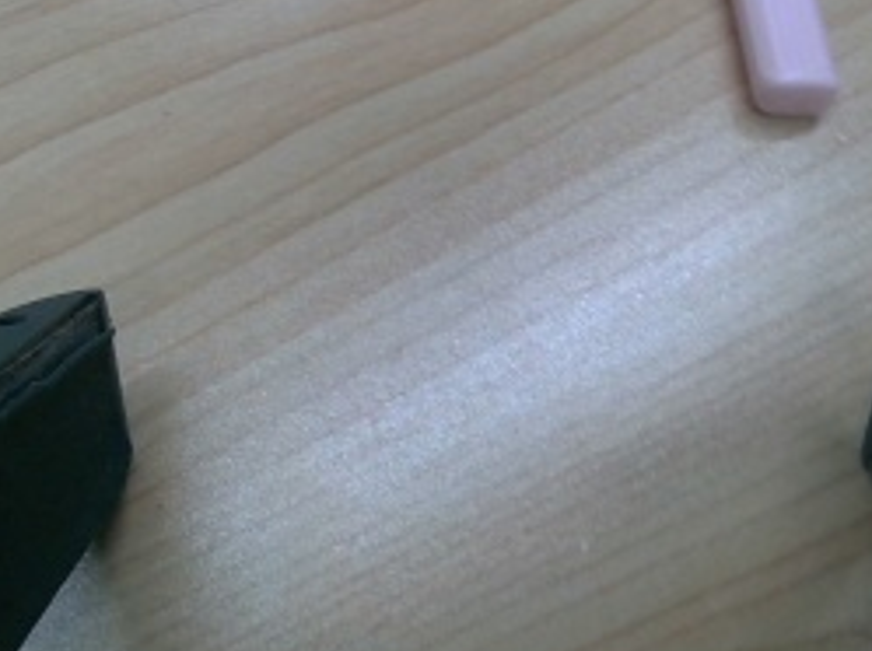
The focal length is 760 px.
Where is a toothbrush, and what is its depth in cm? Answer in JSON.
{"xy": [779, 5], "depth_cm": 12.0}
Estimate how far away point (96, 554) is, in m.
0.093
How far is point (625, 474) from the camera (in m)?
0.098
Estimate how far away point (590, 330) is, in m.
0.106
